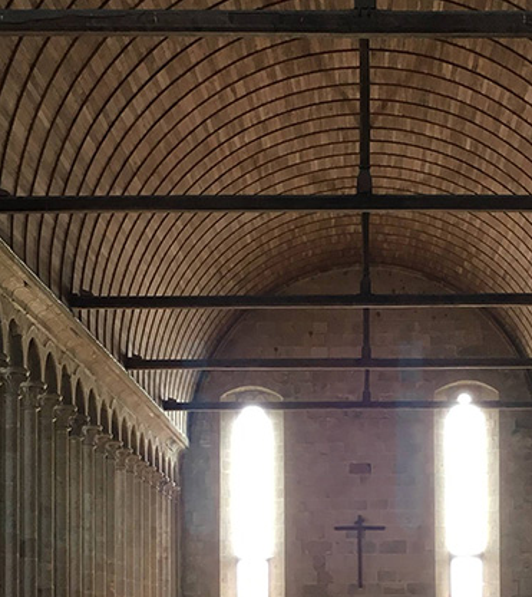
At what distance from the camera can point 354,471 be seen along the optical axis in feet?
196

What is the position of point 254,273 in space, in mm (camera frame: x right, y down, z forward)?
(-316, -697, 55693)

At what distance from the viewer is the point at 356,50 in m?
38.6

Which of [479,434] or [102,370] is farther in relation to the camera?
[479,434]

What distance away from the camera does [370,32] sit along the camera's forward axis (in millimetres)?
20362

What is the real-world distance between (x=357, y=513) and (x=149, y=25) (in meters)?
40.1

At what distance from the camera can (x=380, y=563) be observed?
5888 cm

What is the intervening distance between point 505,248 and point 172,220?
9.64 metres

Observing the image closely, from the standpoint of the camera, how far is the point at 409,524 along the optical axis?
5919 cm

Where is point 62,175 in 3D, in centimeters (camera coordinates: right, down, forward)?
(-347, -210, 3439)

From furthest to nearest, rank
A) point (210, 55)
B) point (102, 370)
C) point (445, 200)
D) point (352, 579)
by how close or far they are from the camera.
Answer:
1. point (352, 579)
2. point (102, 370)
3. point (210, 55)
4. point (445, 200)

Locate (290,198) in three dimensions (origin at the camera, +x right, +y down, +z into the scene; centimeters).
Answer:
(36, -146, 2930)

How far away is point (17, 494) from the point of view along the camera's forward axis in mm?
34599

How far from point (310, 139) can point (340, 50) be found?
232 inches

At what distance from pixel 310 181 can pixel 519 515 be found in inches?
602

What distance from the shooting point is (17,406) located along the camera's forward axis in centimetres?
3425

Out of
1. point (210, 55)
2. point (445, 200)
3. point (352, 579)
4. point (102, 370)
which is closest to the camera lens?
point (445, 200)

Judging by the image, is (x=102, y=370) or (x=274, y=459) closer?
(x=102, y=370)

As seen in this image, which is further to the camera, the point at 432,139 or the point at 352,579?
the point at 352,579

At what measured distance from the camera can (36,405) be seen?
3628 cm

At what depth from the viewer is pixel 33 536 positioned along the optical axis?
35900 millimetres

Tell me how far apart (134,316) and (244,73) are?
1023 cm

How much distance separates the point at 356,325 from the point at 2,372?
27817 millimetres
